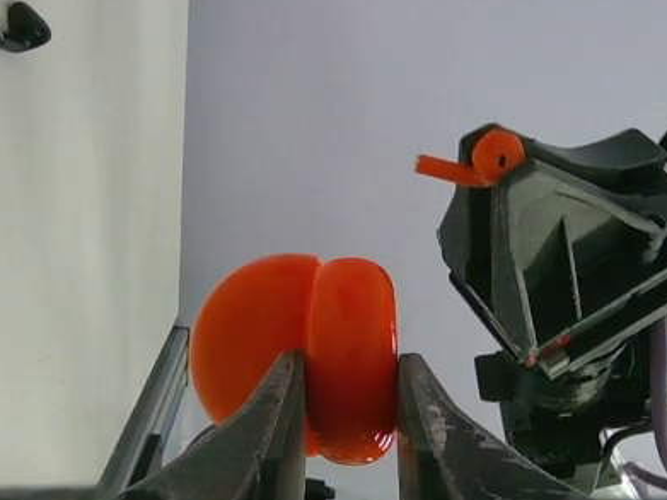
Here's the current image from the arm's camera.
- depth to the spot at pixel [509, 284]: 0.22 meters
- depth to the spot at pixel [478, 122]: 0.73 meters
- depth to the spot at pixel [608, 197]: 0.22 meters
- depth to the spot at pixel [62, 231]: 0.33 meters
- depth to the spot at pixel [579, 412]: 0.35 meters
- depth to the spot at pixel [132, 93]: 0.45 meters
